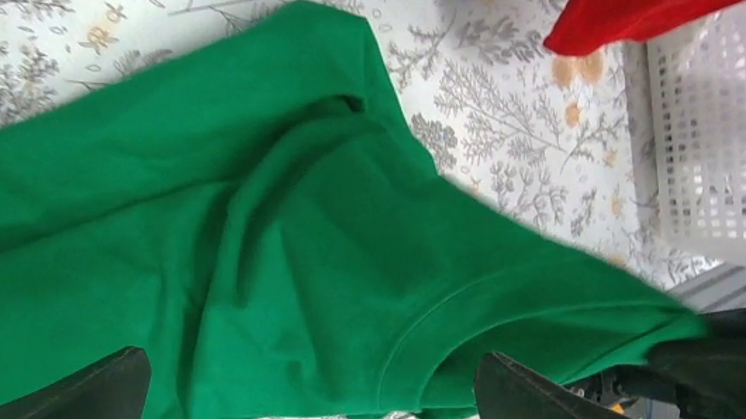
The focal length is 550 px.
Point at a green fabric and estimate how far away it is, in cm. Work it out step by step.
Location: (238, 214)
Endpoints: (245, 33), (287, 416)
Span in the image = √((287 - 245)² + (416 - 33)²) = 385 px
Real span ≈ 21.1 cm
Depth = focal length · real span / span in the image = 550 · 21.1 / 385 = 30.1 cm
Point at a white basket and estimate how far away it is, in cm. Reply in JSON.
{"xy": [707, 78], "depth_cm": 48.4}
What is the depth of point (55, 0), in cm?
27.7
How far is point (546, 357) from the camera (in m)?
0.208
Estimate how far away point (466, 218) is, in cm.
24.2
